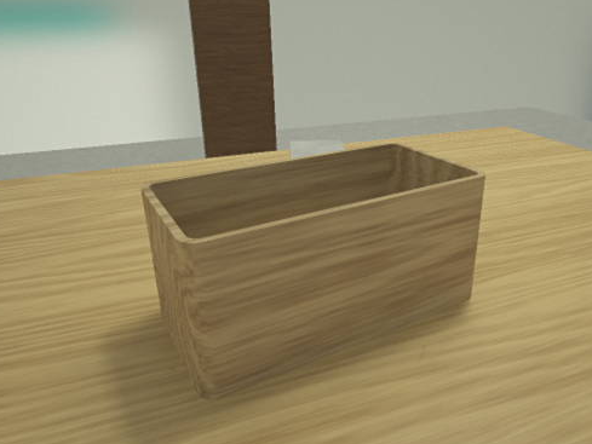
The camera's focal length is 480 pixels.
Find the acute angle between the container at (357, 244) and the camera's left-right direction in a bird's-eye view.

27°

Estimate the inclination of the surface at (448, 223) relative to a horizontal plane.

90°

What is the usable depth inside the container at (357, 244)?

8.9cm

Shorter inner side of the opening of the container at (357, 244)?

9.5cm

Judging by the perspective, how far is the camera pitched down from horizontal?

24°

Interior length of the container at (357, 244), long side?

19.4cm

